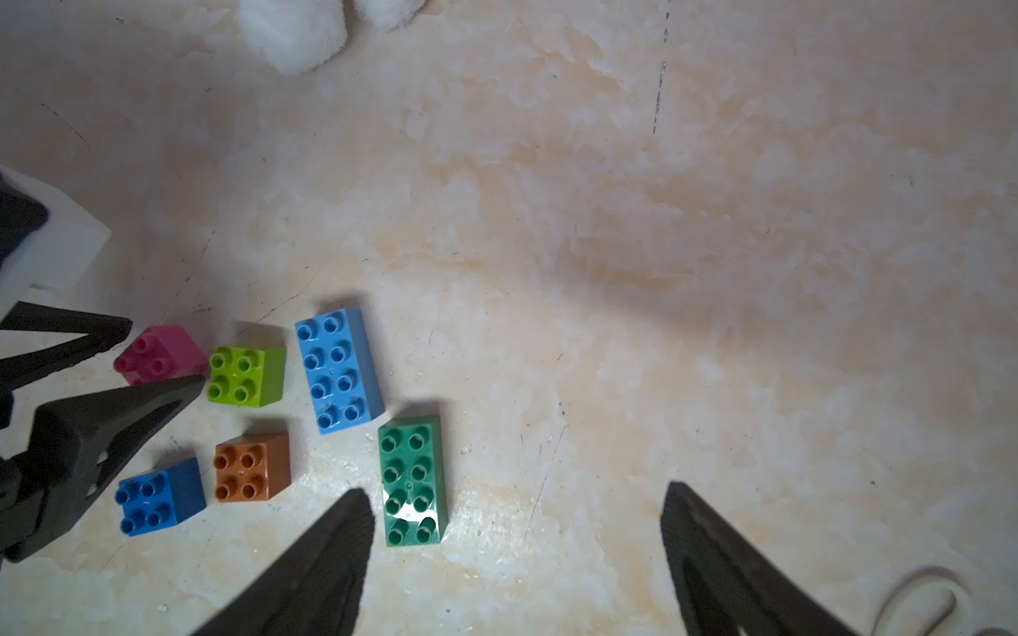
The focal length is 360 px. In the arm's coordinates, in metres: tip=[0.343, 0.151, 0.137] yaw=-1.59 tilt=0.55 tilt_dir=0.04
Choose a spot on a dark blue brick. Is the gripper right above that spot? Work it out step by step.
Dark blue brick: at (157, 495)
Going straight down, the gripper lands at: (520, 419)
Offset right in the image: about -0.218 m
Offset up in the image: about -0.043 m
Image right, in the arm's axes = (cos(yaw), sin(yaw)) = (cos(-1.59), sin(-1.59)) = (-0.019, -1.000)
Image up, in the arm's axes = (-sin(yaw), cos(yaw)) = (1.000, -0.019)
Move = offset right * image right + offset up * image up = -0.218 * (-0.019, -1.000) + (-0.043) * (1.000, -0.019) = (-0.039, 0.219) m
Target = tip + move = (0.343, 0.151) + (-0.039, 0.219) = (0.304, 0.370) m
Distance to move = sqrt((-0.039)^2 + 0.219^2) = 0.222 m
Lined up (within 0.02 m)? 0.222 >= 0.02, so no
